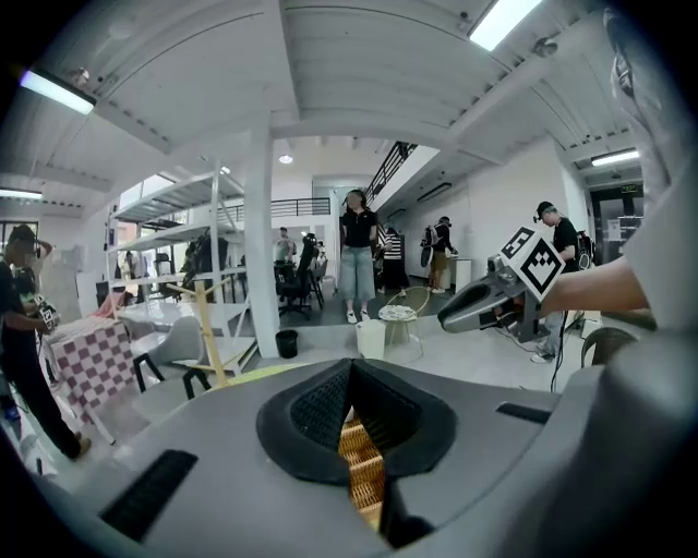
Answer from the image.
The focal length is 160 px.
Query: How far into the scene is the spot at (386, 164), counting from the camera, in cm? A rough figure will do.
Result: around 443 cm
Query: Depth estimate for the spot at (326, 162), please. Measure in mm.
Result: around 6238 mm
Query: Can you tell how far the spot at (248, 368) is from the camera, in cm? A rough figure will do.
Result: around 144 cm
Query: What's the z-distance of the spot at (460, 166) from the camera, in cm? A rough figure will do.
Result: around 250 cm
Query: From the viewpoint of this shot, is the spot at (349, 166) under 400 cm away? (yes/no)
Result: no
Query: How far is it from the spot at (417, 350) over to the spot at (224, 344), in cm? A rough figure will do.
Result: around 229 cm
